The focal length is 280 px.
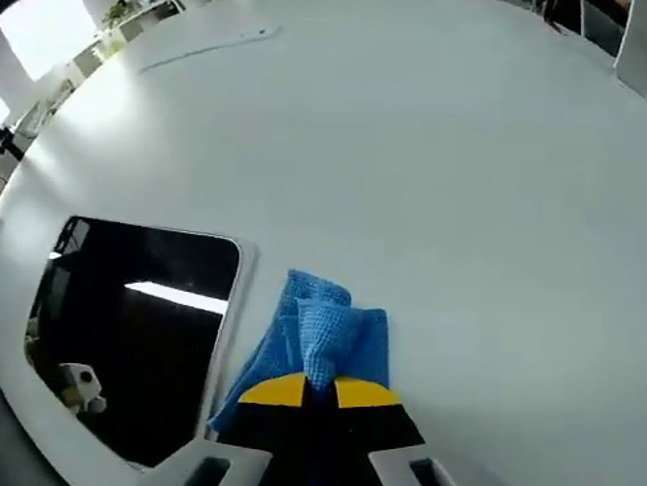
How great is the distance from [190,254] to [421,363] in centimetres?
14.3

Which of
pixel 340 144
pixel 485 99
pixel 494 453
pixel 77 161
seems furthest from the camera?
pixel 77 161

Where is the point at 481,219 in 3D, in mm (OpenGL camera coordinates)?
(99, 15, -154)

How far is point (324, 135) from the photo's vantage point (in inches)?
7.70

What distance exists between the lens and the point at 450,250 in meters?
0.146

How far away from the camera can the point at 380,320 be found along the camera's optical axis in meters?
0.127

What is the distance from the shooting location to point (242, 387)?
0.116m

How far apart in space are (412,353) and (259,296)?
3.29 inches

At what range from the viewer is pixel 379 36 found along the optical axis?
291mm

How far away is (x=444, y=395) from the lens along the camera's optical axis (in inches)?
4.40

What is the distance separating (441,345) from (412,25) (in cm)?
43.8

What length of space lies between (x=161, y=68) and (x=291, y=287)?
0.442 meters

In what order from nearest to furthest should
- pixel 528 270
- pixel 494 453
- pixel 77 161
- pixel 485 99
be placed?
pixel 494 453 → pixel 528 270 → pixel 485 99 → pixel 77 161

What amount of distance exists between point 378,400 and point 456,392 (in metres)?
0.059

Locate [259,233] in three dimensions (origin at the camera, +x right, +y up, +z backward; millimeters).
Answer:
(-37, 6, -160)

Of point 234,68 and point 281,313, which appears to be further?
point 234,68

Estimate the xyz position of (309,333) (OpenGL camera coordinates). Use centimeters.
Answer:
(-0.5, -3.6, -10.7)

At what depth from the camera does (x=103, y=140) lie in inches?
9.83

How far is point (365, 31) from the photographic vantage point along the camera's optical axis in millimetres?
303

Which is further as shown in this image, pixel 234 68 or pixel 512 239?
pixel 234 68

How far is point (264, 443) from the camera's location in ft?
0.191

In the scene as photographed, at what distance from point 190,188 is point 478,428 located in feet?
0.776

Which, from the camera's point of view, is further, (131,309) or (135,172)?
(135,172)
